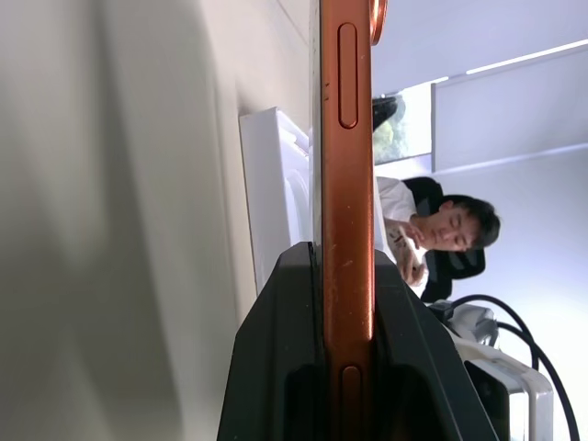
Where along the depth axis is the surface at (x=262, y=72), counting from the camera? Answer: 23.4 cm
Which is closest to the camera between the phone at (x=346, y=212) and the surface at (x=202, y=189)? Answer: the phone at (x=346, y=212)
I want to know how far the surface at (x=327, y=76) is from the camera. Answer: 6.4 cm
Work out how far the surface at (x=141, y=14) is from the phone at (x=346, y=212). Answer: 11.8 cm
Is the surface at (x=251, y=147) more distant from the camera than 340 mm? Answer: no
